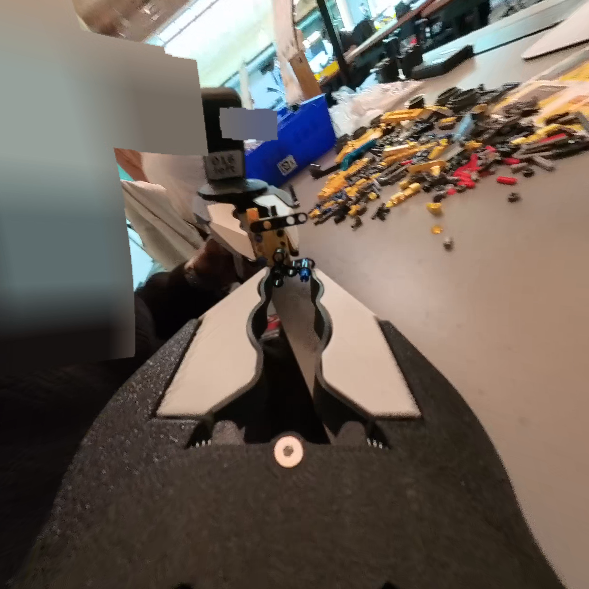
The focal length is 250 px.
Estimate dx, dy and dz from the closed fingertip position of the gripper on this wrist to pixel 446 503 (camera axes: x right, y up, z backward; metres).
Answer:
(0.027, -0.052, 0.108)

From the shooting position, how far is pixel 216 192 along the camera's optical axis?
9.75 inches

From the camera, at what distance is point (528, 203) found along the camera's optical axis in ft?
0.615

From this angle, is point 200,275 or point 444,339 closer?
point 444,339

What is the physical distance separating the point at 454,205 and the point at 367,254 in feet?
0.293

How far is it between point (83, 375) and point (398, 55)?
994mm

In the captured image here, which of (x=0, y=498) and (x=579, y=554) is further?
(x=0, y=498)

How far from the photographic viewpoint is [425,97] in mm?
485

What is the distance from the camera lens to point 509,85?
320mm

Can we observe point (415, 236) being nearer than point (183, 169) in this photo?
Yes

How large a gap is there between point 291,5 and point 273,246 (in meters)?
1.476

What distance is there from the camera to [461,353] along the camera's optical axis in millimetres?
142

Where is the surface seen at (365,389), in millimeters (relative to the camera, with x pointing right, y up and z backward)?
(20, -27, -69)

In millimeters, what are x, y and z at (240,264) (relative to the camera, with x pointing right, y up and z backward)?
(-49, 27, -221)

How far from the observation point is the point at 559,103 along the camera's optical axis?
24.8cm

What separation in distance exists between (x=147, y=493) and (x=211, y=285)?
284 millimetres

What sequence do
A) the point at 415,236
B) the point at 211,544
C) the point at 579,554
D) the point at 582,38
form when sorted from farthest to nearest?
the point at 582,38
the point at 415,236
the point at 579,554
the point at 211,544

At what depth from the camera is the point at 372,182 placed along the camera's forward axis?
1.131 ft

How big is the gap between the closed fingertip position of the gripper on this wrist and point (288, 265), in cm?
1.8

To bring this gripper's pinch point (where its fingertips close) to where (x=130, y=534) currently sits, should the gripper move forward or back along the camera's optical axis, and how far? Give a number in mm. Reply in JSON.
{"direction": "back", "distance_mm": 111}

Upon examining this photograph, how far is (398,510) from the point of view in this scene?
0.144 feet

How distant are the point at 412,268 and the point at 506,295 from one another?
0.067m

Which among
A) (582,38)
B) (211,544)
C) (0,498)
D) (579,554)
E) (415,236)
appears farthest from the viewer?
(582,38)

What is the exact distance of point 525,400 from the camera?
0.114 m

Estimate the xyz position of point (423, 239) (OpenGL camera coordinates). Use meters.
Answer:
(0.117, 0.050, -0.223)

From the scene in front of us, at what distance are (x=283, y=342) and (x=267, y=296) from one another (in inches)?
4.95

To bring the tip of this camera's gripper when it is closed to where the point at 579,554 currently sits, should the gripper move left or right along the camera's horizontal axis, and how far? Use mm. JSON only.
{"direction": "right", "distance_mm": 95}
